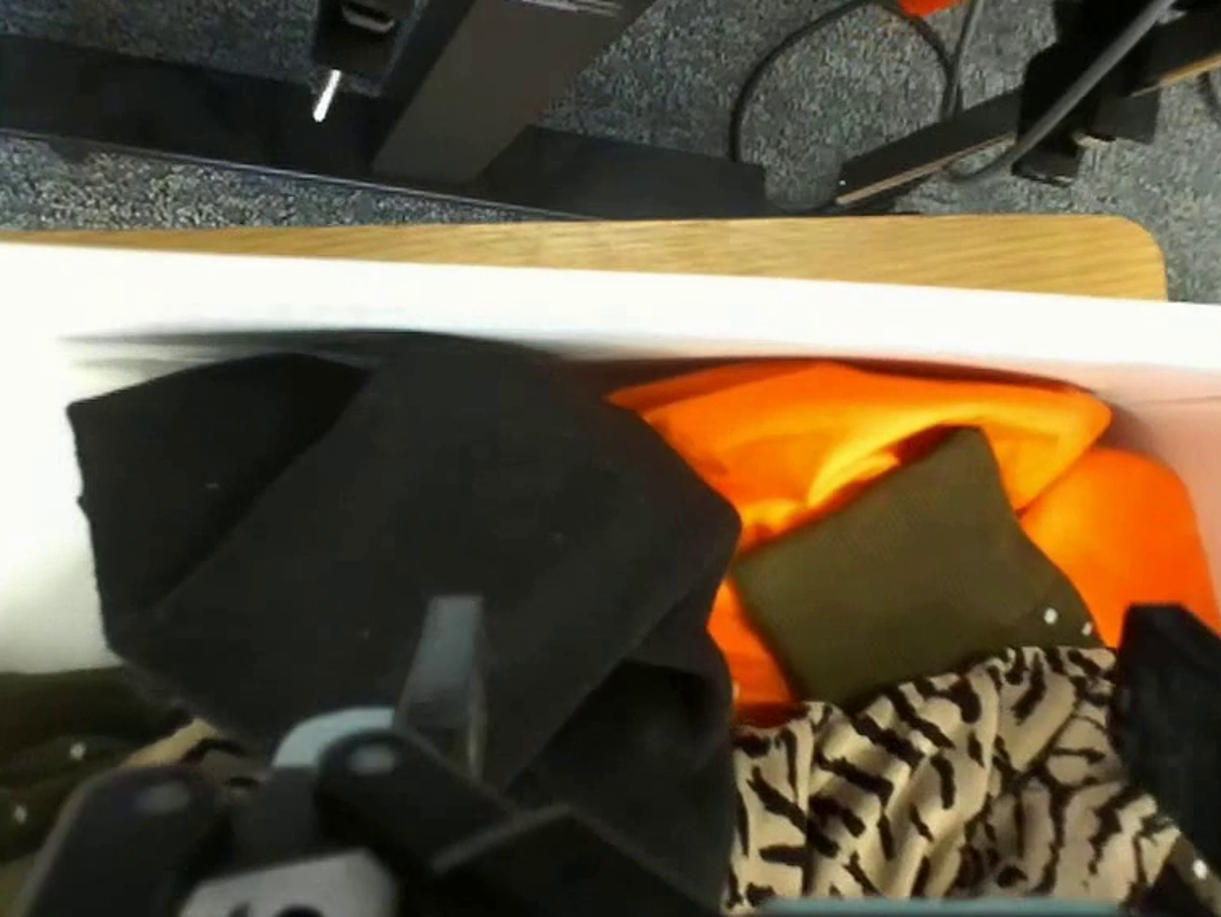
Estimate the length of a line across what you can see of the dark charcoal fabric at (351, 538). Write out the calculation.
Real size ~ 13.9 cm
Edges: (76, 453), (719, 654)
Size in pixels = sqrt((719 - 76)**2 + (654 - 453)**2) = 674 px
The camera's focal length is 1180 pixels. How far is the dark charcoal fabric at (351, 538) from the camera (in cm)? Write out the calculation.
Distance from the camera = focal length * real size / size in pixels = 1180 * 13.9 / 674 = 24.3 cm
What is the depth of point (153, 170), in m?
0.966
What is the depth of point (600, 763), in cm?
25.7
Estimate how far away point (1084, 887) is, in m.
0.284
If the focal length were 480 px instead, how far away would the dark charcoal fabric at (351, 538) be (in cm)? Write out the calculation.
Distance from the camera = focal length * real size / size in pixels = 480 * 13.9 / 674 = 9.9 cm
